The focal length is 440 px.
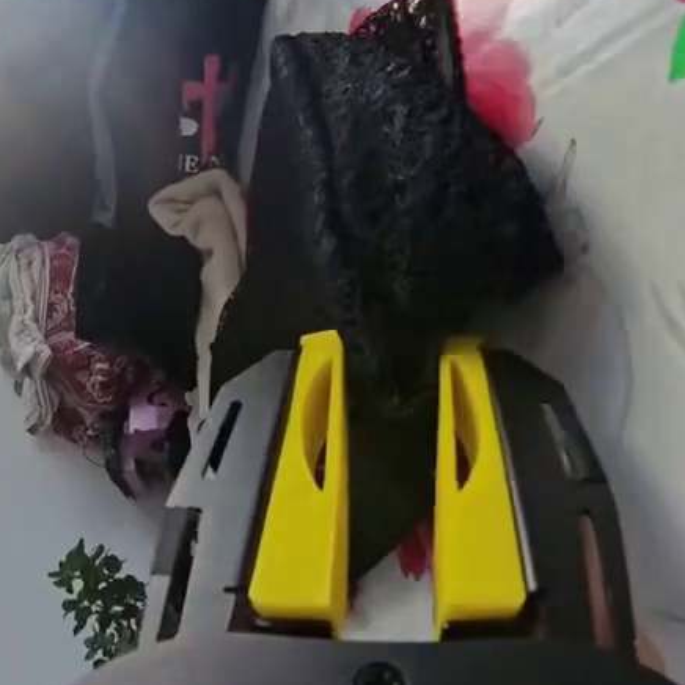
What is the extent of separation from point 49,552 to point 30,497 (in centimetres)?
22.3

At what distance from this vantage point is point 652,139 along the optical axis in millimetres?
106

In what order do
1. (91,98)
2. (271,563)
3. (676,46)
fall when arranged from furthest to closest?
(91,98)
(676,46)
(271,563)

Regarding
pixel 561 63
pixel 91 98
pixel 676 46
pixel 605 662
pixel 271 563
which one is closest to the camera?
pixel 605 662

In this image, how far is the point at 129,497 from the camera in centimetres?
147.8

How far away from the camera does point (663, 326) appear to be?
110 millimetres

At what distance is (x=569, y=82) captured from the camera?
130 mm

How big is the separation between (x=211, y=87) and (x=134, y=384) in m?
1.026

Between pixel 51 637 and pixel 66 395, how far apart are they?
0.851m

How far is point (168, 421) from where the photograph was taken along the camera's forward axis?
129.7 cm

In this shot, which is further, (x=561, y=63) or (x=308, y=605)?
(x=561, y=63)

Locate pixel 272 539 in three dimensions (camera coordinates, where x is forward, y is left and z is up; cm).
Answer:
(6.9, 1.2, -3.3)

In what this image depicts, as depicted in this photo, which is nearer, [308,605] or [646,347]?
[308,605]

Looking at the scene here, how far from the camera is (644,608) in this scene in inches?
4.31

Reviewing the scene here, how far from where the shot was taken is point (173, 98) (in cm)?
53.7

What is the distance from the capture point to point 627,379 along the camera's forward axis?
123mm

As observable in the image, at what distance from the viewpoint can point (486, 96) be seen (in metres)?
0.169

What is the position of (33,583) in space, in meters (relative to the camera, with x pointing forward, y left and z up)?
(1.214, 1.103, -0.839)

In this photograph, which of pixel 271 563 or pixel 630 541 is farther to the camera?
pixel 630 541

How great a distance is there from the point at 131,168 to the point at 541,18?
59.2cm

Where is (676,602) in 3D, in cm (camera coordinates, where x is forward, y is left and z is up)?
(10.0, -10.4, -8.2)

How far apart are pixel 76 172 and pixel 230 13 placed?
0.302 metres

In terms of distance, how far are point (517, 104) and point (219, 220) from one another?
1.693 feet
